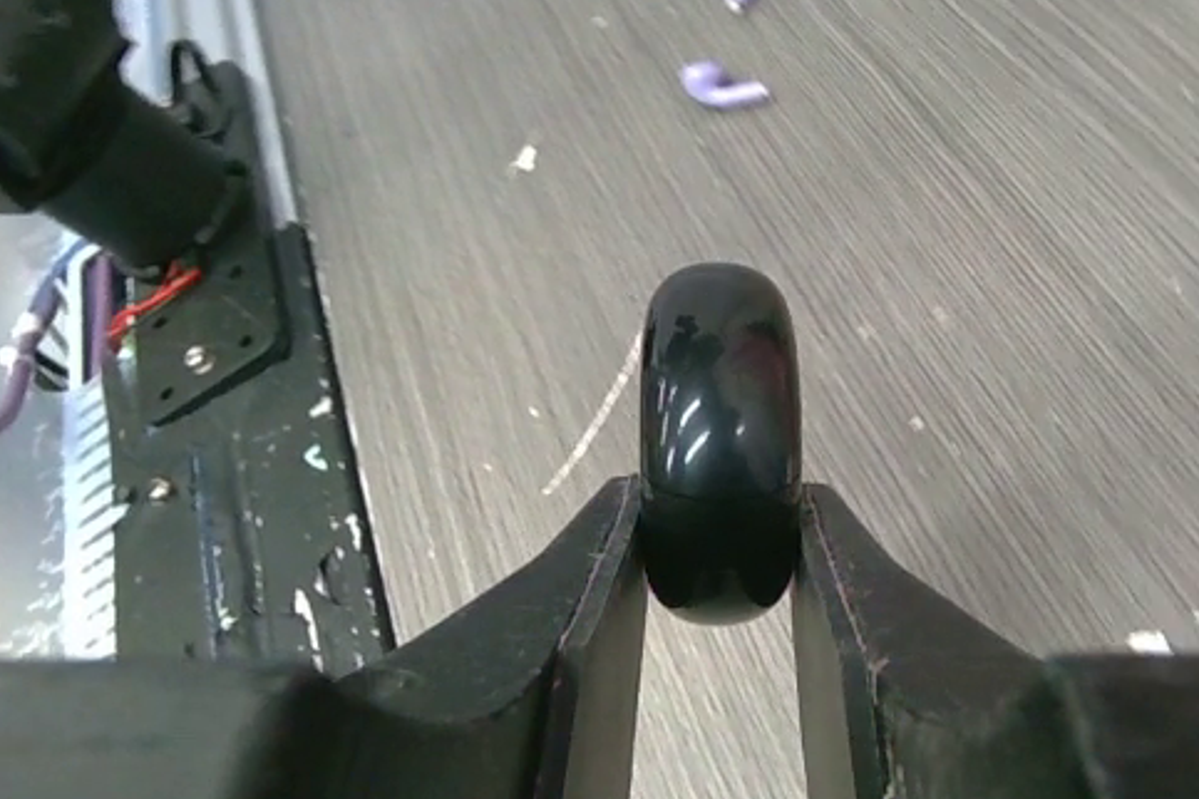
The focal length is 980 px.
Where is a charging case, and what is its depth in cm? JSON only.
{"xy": [718, 430], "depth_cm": 11.7}
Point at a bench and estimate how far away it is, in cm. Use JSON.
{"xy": [1145, 152], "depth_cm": 28.0}
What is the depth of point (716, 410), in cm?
11.9
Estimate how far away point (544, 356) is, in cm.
33.1
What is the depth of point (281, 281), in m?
0.395
